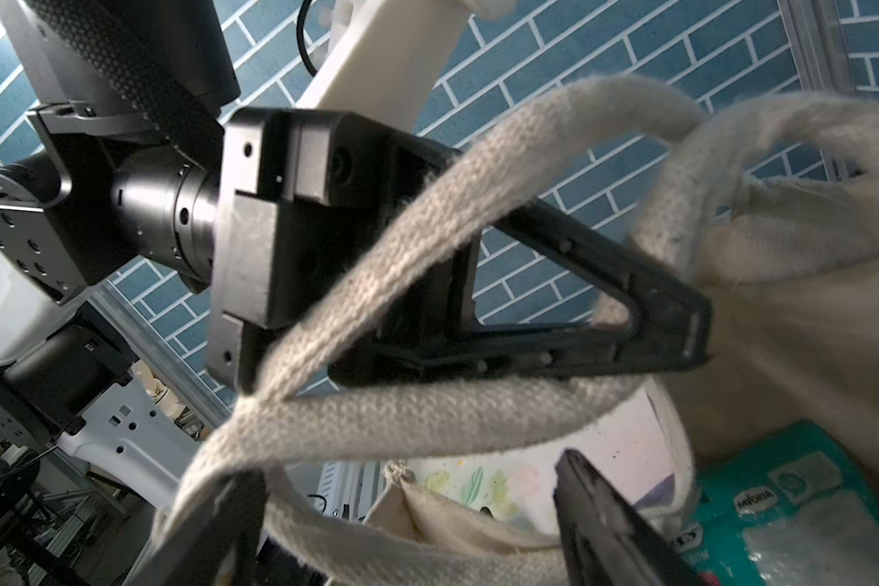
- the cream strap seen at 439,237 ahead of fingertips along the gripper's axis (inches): 0.4
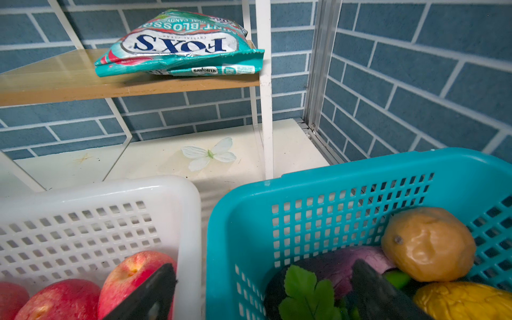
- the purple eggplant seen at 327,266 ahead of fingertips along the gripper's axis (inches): 2.2
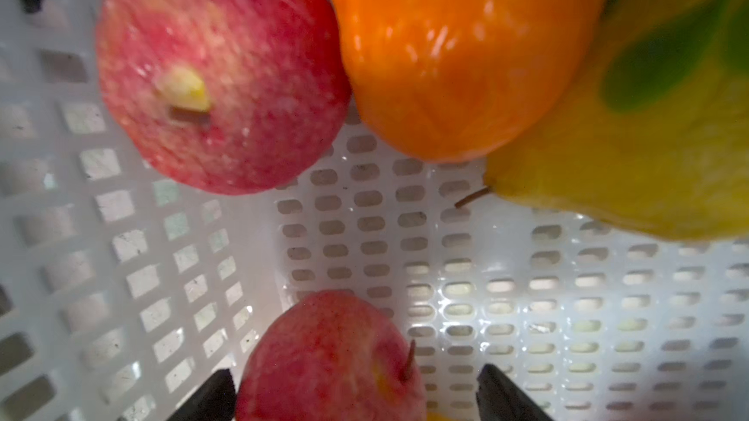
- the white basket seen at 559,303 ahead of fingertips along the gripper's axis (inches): 1.0
